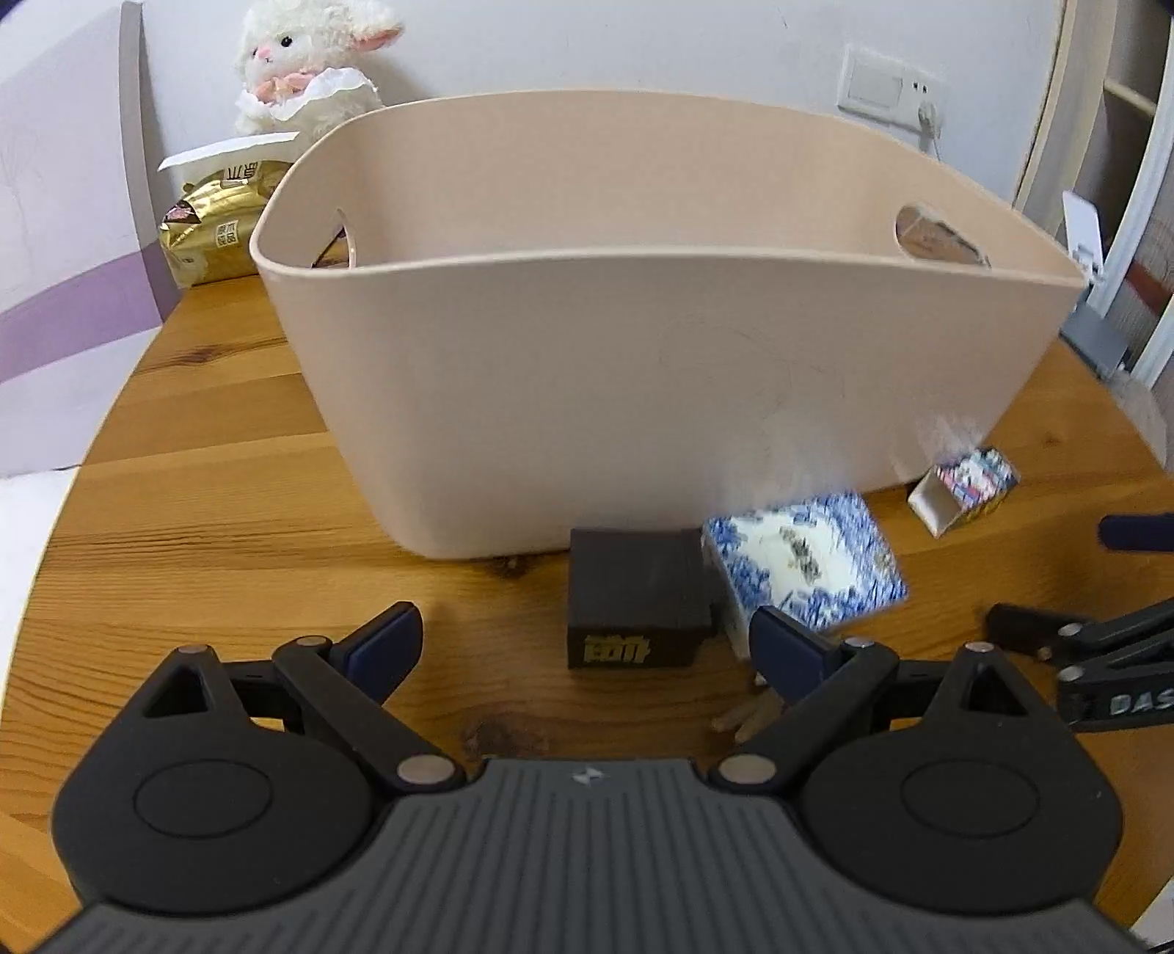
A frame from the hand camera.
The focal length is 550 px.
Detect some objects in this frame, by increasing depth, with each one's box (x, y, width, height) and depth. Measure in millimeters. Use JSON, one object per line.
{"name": "beige plastic bin", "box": [251, 91, 832, 467], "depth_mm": 100}
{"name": "black box", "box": [567, 529, 148, 139], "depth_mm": 144}
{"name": "small colorful box", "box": [704, 493, 204, 166], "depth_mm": 163}
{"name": "small colorful box", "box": [908, 447, 111, 91], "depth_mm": 184}
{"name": "gold foil package", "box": [159, 160, 133, 128], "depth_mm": 293}
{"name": "white wall socket", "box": [837, 45, 112, 91], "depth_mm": 463}

